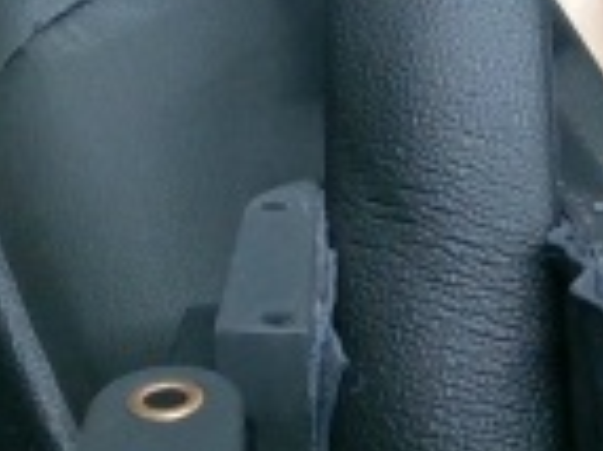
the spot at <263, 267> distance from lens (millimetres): 85
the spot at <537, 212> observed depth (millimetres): 94
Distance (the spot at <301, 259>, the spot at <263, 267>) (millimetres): 4
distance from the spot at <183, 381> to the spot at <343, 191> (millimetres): 30
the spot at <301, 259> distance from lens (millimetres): 85
